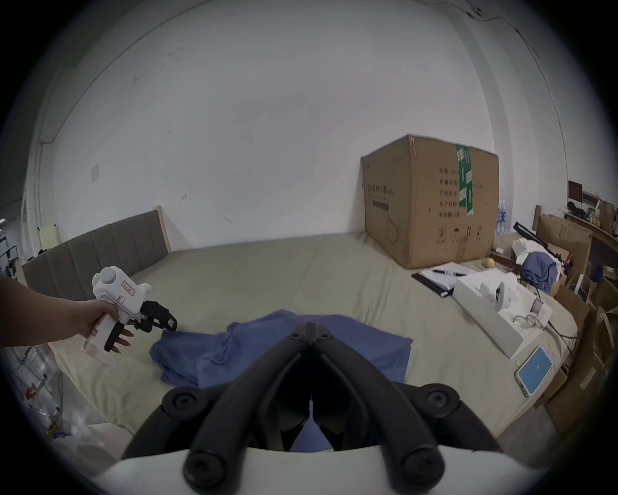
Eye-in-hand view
**Question:** For this image, determine the depth of point 273,104. Roughly is fine.
**Answer:** about 93cm

**Question:** What's the z-distance of point 383,359 from the camera? Roughly is fine.
**Answer:** about 29cm

**Question:** What's the camera's distance to point 374,284? Roughly is fine.
**Answer:** about 56cm

